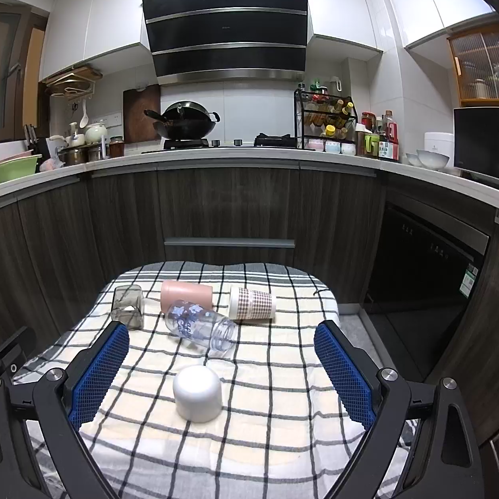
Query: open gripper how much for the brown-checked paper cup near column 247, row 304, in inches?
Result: 2.3 in
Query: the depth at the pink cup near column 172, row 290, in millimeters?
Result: 498 mm
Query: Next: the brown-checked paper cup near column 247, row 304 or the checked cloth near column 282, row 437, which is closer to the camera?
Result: The checked cloth
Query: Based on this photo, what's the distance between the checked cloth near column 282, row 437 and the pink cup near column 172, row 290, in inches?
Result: 13.8 in
